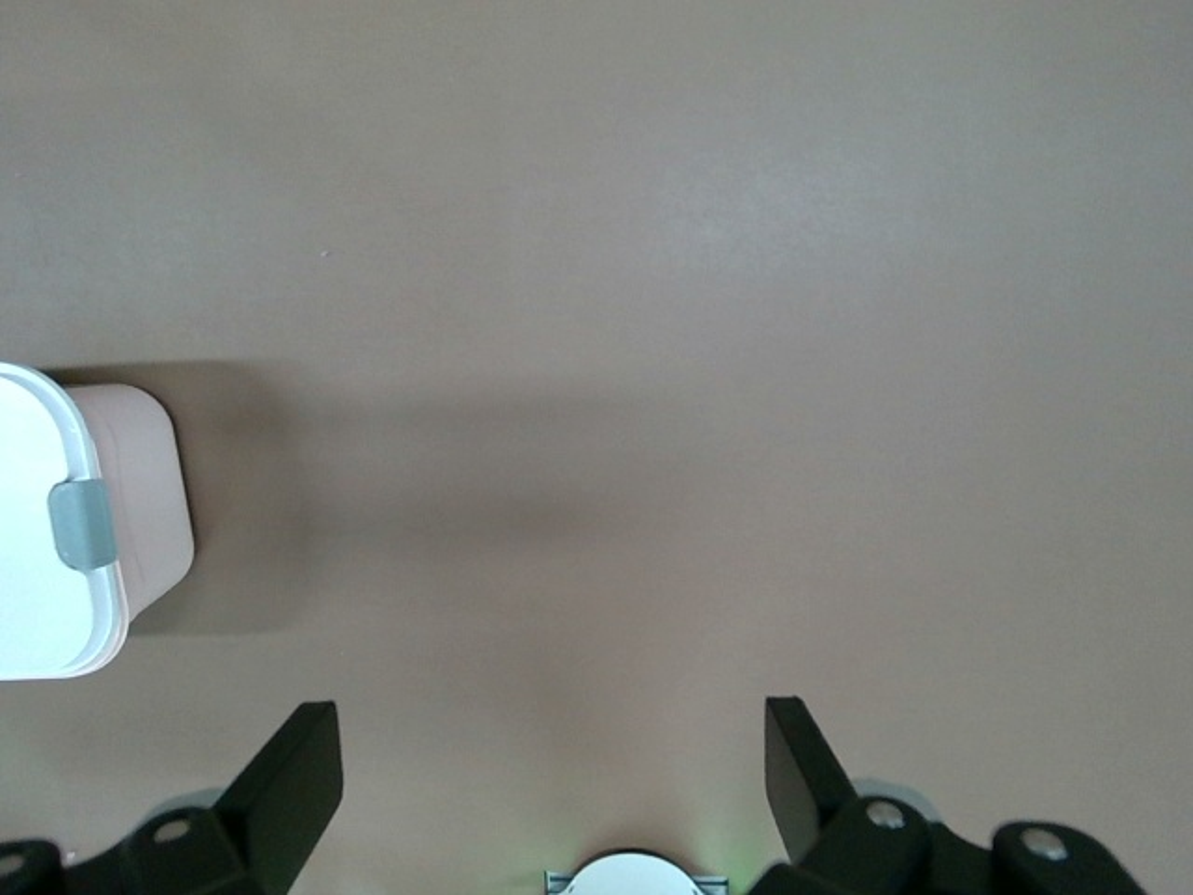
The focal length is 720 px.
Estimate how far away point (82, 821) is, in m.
0.766
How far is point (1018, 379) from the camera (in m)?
0.592
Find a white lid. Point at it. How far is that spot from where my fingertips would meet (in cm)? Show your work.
Where the fingertips would meet: at (553, 713), depth ≈ 16.4 cm
White lid: at (64, 623), depth ≈ 52.9 cm
Ahead = object depth - fingertip depth = 52.9 - 16.4 = 36.5 cm
Right of the fingertips ≈ -38.7 cm
Down from the fingertips ≈ 6.9 cm
Distance = sqrt(ahead^2 + right^2 + down^2) = sqrt(36.5^2 + (-38.7)^2 + 6.9^2) = 53.6 cm
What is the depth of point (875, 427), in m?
0.610
